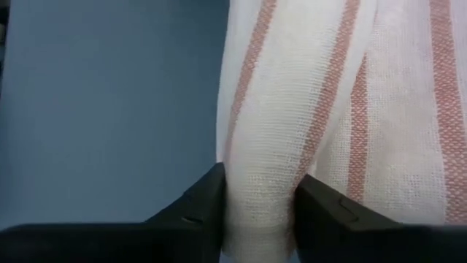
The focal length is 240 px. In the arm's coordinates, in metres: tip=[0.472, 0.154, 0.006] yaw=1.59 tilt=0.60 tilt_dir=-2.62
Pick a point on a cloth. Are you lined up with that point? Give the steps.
Cloth: at (259, 179)
Going straight down, the gripper lands at: (257, 172)
Error right in the picture ≈ 0.007 m
Error up in the picture ≈ -0.002 m
Picture right, in the arm's axes = (cos(yaw), sin(yaw)) = (cos(1.59), sin(1.59)) = (-0.019, 1.000)
Picture up, in the arm's axes = (-sin(yaw), cos(yaw)) = (-1.000, -0.019)
Move = error right · picture right + error up · picture up = 0.007 · (-0.019, 1.000) + (-0.002) · (-1.000, -0.019) = (0.002, 0.007) m
New position = tip + move = (0.472, 0.154) + (0.002, 0.007) = (0.474, 0.161) m
Distance to move = √(0.002² + 0.007²) = 0.007 m
Lined up (within 0.02 m)? 0.007 < 0.02, so yes
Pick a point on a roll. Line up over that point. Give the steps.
Roll: at (408, 109)
Going straight down, the gripper lands at: (257, 172)
Error right in the picture ≈ 0.068 m
Error up in the picture ≈ 0.028 m
Picture right, in the arm's axes = (cos(yaw), sin(yaw)) = (cos(1.59), sin(1.59)) = (-0.019, 1.000)
Picture up, in the arm's axes = (-sin(yaw), cos(yaw)) = (-1.000, -0.019)
Move = error right · picture right + error up · picture up = 0.068 · (-0.019, 1.000) + 0.028 · (-1.000, -0.019) = (-0.029, 0.067) m
New position = tip + move = (0.472, 0.154) + (-0.029, 0.067) = (0.443, 0.221) m
Distance to move = √((-0.029)² + 0.067²) = 0.073 m
Lined up before the move (within 0.02 m)? 0.073 ≥ 0.02, so no
